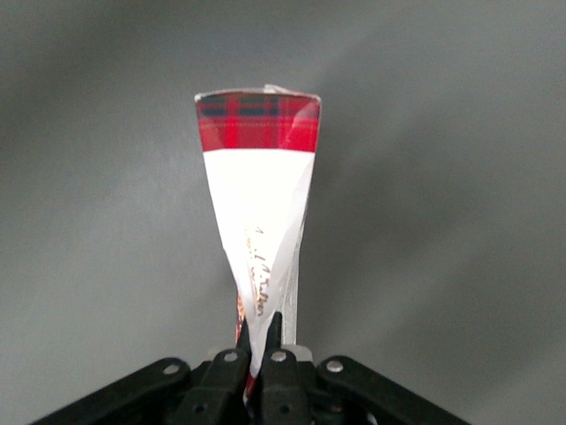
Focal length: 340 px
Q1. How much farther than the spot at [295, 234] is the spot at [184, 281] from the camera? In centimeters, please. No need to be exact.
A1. 14 cm

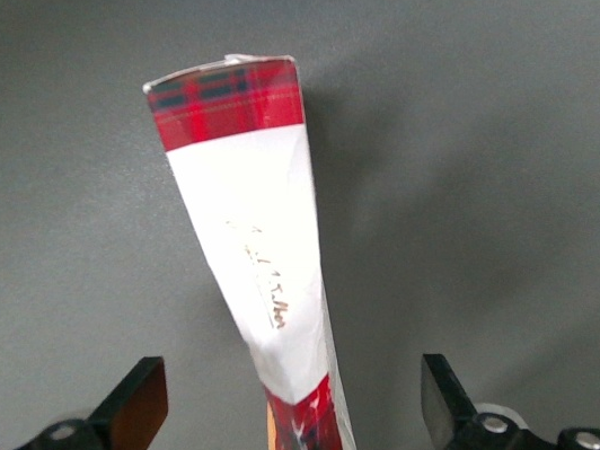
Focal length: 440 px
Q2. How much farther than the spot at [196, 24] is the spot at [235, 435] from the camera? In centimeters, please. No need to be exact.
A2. 4 cm

